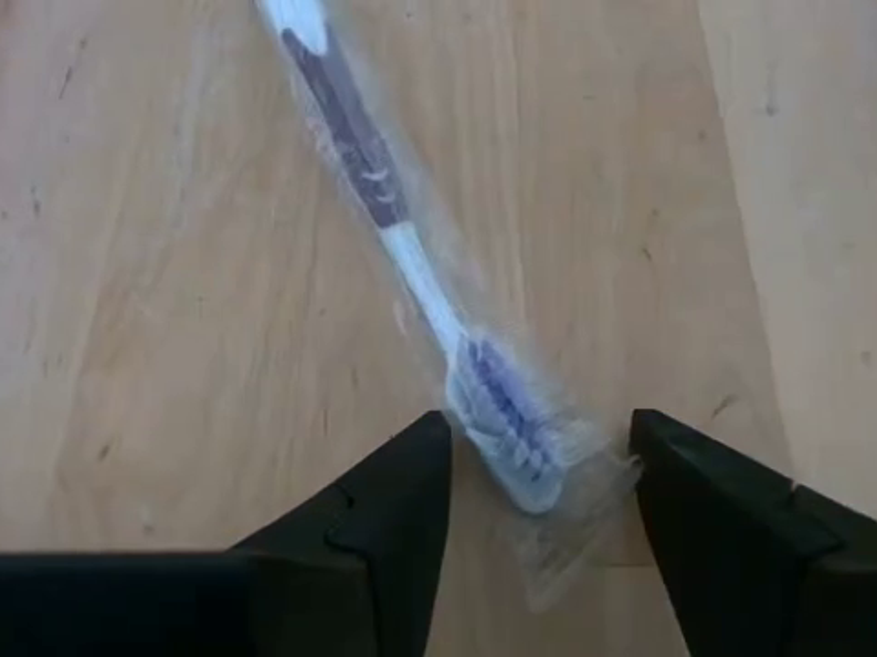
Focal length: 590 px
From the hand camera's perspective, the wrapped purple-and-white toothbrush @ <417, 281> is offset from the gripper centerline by 2.1 centimetres up.
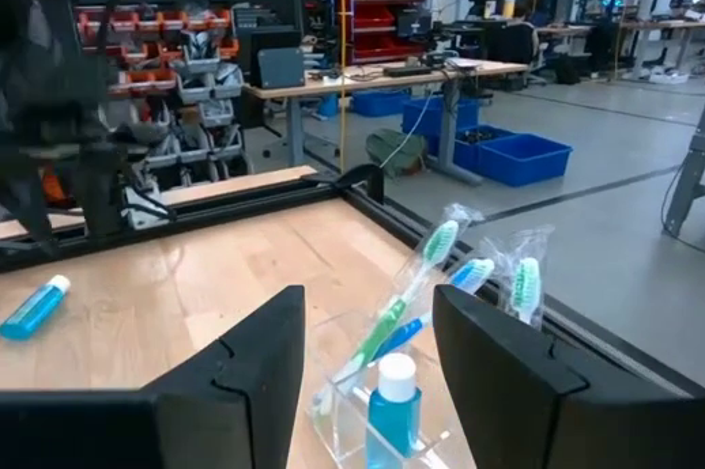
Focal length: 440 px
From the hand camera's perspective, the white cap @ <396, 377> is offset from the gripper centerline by 12.4 centimetres down.
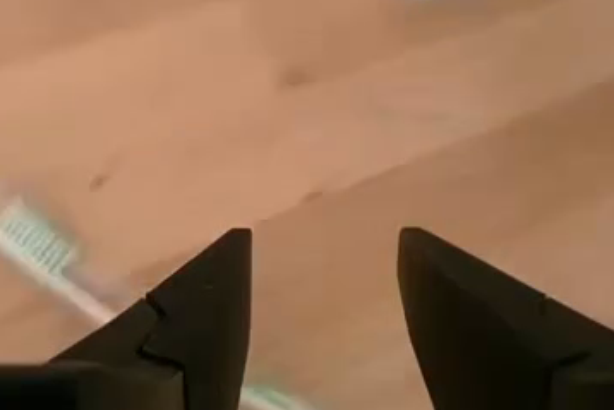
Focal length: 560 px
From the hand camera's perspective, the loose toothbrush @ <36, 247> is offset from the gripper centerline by 4.6 centimetres down.
